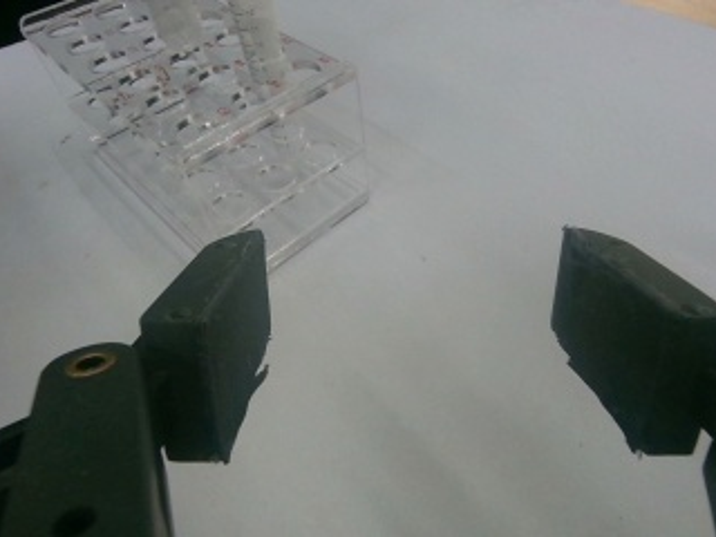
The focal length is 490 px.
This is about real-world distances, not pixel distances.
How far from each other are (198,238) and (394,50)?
0.645ft

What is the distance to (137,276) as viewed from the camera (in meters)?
0.227

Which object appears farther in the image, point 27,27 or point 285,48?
point 27,27

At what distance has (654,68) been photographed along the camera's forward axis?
11.67 inches

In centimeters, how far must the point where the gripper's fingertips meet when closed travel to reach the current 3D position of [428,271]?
10.4

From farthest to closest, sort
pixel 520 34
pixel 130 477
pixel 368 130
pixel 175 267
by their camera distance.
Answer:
pixel 520 34 > pixel 368 130 > pixel 175 267 > pixel 130 477

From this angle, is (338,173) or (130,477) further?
(338,173)

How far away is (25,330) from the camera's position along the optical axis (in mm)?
214

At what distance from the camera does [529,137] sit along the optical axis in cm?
26.4

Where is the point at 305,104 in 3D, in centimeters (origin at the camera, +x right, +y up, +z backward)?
(-2.0, 6.2, -18.4)

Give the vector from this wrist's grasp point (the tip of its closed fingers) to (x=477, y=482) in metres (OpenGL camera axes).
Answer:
(0.026, -0.064, -0.046)

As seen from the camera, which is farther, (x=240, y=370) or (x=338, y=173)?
(x=338, y=173)

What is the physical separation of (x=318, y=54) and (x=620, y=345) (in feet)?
0.549

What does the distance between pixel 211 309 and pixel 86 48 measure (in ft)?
0.690

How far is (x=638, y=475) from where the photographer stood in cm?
15.4

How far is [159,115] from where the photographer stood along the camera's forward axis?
0.186 meters

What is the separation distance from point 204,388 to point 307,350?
12.4cm

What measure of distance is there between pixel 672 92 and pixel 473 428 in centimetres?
24.3

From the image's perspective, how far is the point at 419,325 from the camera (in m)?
0.198

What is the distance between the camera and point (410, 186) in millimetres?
248

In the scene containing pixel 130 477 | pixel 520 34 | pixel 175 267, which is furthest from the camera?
pixel 520 34

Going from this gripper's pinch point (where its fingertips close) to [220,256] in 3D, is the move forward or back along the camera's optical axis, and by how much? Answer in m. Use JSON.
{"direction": "back", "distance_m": 0.020}

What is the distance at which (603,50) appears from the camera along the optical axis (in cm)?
31.3

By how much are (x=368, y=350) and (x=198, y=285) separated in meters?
0.120

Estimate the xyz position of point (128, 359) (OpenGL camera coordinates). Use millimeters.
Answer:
(-32, -13, -70)

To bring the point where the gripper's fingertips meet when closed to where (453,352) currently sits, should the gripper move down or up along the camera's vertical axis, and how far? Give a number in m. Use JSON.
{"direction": "down", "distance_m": 0.026}

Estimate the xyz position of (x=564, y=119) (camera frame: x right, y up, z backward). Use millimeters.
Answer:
(118, 85, -272)
